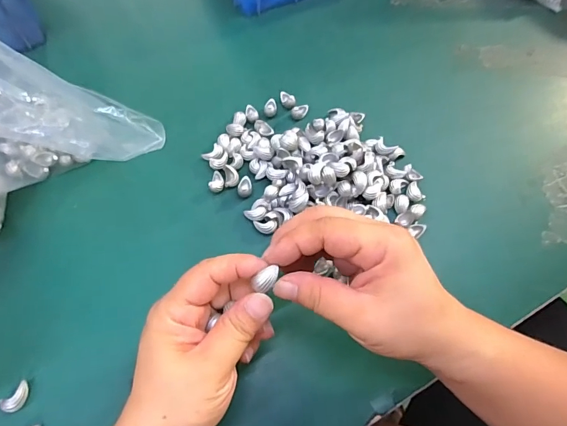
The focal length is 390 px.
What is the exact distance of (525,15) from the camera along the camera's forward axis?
0.450 m

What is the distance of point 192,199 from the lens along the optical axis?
34.9 centimetres

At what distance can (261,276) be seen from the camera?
0.223 m

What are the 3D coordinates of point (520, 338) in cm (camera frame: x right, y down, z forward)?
(14.7, 7.8, 24.0)

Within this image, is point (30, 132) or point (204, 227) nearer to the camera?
point (30, 132)

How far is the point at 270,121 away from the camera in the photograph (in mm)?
384

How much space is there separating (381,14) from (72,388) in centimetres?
47.9

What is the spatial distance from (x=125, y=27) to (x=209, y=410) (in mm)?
411

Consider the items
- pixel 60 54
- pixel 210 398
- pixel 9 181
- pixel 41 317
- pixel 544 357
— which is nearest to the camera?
pixel 210 398

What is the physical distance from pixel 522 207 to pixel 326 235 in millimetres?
247

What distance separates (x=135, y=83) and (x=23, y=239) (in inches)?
7.30

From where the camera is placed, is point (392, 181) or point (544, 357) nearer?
point (544, 357)

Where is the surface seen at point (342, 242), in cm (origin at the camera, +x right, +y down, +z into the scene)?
(3.2, 1.6, 20.9)

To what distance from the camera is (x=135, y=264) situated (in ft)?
1.068

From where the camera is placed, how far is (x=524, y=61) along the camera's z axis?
0.423m

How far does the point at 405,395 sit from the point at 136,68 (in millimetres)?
398

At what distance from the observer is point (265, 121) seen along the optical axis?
0.385 meters

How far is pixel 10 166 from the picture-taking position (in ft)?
1.098

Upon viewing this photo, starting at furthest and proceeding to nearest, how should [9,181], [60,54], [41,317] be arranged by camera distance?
1. [60,54]
2. [9,181]
3. [41,317]

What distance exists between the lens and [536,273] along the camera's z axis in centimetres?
33.4

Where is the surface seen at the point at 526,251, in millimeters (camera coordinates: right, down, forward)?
(214, 34, 341)

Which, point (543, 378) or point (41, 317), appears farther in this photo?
point (41, 317)

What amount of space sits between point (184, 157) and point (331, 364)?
0.225 metres
